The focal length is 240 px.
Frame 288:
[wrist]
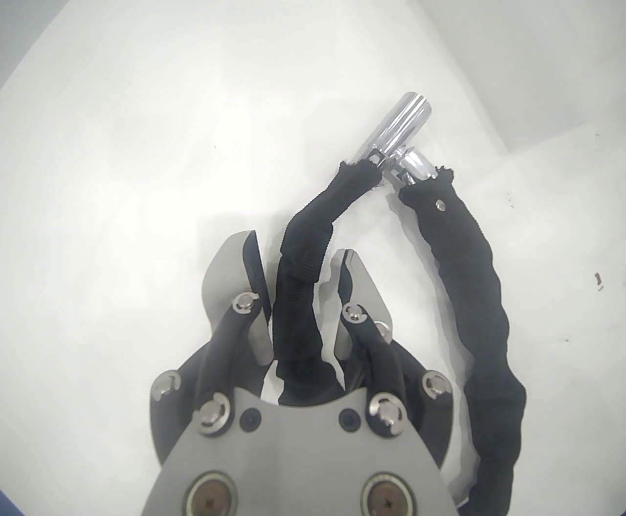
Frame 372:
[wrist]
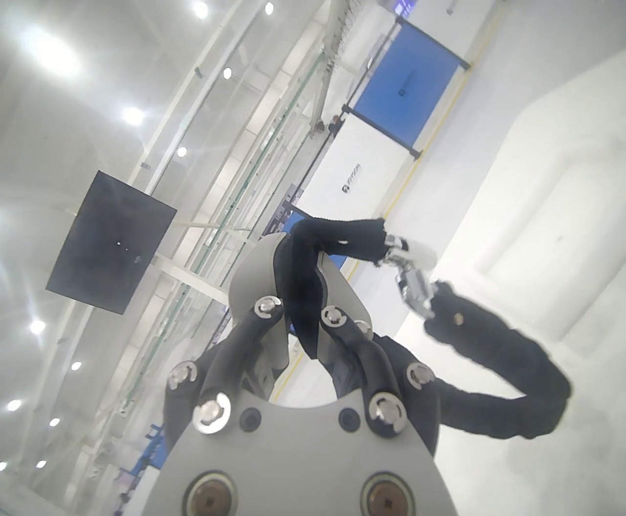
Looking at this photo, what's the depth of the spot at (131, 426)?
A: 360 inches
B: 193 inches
B
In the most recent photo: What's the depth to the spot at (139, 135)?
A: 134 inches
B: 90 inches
A
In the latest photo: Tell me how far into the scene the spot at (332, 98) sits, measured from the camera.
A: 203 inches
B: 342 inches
A
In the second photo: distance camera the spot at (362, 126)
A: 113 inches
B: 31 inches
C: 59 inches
A
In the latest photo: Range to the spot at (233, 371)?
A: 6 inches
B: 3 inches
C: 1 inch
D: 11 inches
B
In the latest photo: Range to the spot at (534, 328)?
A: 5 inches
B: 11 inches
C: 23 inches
B
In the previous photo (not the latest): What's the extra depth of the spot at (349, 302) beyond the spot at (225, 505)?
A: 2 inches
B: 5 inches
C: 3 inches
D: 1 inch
A
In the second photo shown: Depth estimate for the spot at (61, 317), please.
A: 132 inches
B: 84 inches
A
